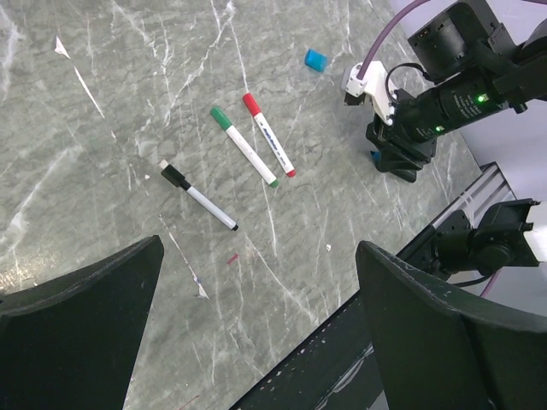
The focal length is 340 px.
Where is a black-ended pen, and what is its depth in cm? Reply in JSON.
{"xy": [169, 172], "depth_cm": 36.4}
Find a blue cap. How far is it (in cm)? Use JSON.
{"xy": [316, 60], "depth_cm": 50.7}
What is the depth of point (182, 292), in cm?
35.0
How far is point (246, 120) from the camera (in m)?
0.436
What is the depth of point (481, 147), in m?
0.702
